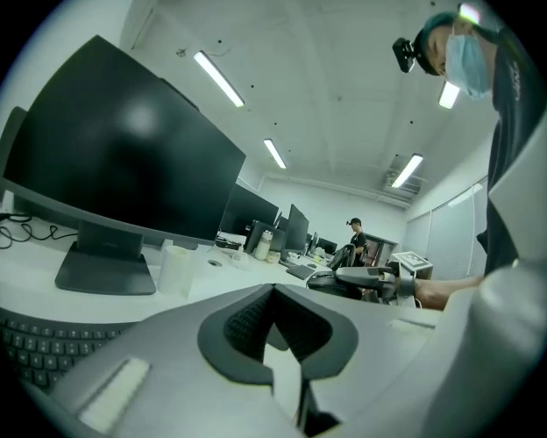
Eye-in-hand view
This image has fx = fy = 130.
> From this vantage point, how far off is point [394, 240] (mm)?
3187 millimeters.
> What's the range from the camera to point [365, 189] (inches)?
139.0 inches.
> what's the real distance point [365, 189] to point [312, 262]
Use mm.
3405 millimeters.
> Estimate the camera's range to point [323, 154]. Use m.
3.456 meters.
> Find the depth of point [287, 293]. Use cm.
8.8 centimeters.
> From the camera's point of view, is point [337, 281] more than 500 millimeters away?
No.
